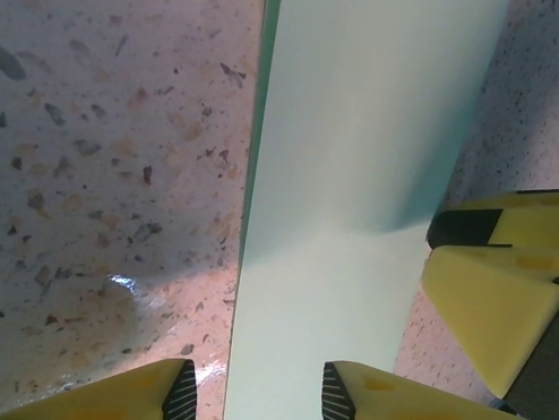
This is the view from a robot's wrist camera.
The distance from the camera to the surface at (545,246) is 0.159 m.
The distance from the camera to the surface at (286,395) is 0.148 m.
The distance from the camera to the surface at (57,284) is 0.078 m.
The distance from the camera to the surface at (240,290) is 0.113 m.
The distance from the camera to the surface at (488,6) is 0.143 m.
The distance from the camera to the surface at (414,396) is 0.072 m.
